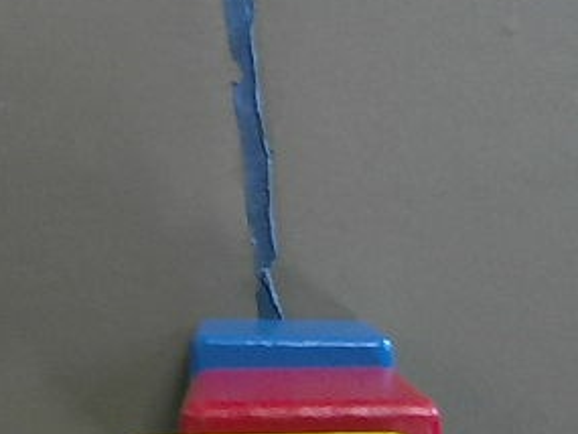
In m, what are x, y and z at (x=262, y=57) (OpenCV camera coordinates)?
(-0.008, -0.048, 0.282)

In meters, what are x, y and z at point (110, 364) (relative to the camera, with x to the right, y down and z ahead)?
(-0.053, 0.044, 0.278)

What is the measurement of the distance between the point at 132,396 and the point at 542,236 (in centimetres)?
13.1

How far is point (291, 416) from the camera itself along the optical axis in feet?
0.625

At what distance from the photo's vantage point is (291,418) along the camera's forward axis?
7.49 inches

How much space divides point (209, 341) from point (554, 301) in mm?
113

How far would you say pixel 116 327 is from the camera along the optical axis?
278 mm

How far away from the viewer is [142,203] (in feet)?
0.916

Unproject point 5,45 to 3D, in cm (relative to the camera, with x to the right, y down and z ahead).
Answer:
(-8.5, -5.2, 27.7)

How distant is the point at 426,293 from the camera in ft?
0.937

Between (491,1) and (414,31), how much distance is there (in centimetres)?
2.5

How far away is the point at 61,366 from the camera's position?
0.909 feet

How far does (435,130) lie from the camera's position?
28.6cm

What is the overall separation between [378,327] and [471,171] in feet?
0.178

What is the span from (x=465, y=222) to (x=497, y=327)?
3.3 centimetres

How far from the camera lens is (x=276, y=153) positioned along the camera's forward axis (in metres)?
0.283

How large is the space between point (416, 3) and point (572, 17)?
0.047 m

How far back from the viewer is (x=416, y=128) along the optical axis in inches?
11.25
